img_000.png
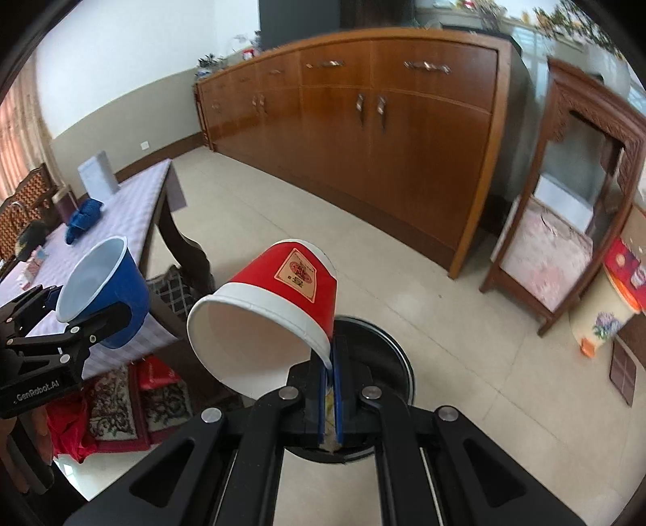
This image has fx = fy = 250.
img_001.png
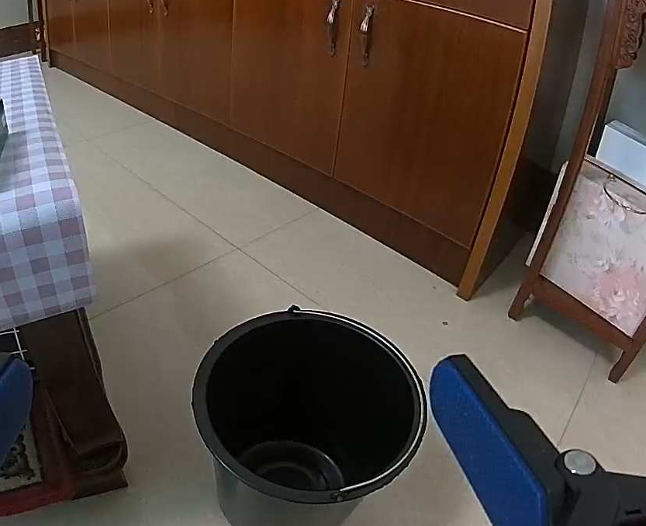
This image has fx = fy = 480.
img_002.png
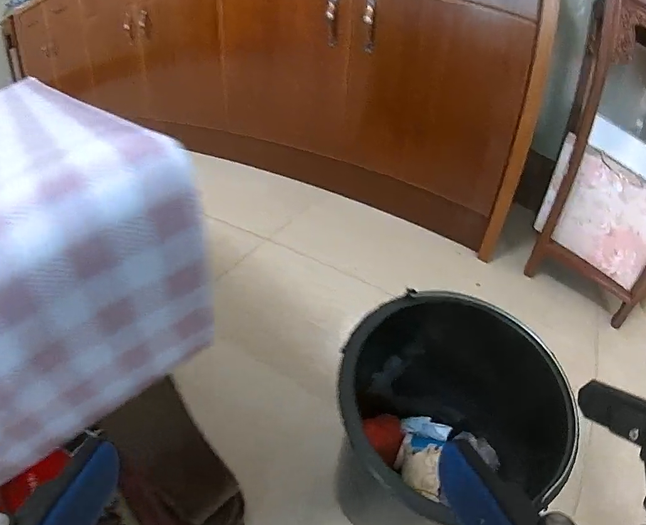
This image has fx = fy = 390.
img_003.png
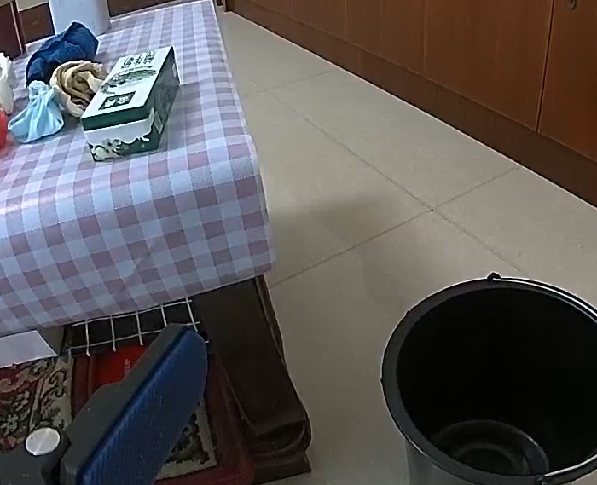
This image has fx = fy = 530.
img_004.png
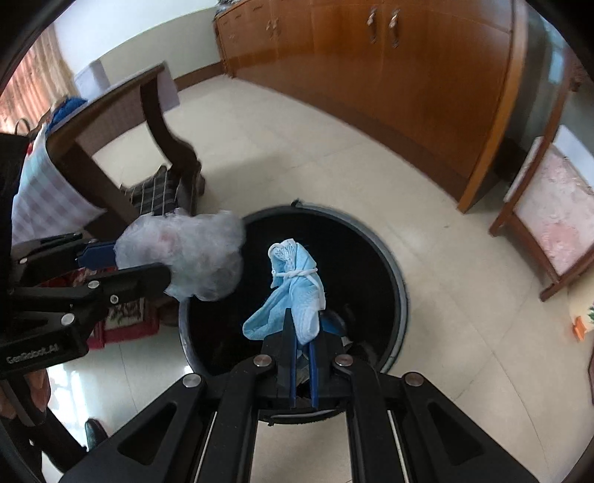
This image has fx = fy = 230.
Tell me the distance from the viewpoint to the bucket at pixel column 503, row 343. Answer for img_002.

38.4 centimeters

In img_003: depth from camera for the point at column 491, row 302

52.3 centimeters

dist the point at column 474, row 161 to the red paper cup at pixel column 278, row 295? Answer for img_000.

65.3 centimeters

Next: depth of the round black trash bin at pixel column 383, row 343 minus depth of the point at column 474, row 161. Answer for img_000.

-11.4 centimeters

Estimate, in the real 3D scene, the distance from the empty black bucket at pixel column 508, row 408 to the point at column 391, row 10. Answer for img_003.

108.2 centimeters

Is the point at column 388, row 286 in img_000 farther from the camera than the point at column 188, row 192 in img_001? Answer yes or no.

No

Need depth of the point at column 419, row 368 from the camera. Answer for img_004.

36.1 centimeters

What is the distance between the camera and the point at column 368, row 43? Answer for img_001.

90.3 centimeters

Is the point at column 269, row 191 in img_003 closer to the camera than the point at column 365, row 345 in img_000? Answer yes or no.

No

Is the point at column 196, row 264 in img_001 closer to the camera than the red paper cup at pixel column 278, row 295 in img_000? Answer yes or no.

No

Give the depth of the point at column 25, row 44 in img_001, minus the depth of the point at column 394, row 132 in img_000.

162.9 centimeters

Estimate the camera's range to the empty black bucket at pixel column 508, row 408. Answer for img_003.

59.8 centimeters

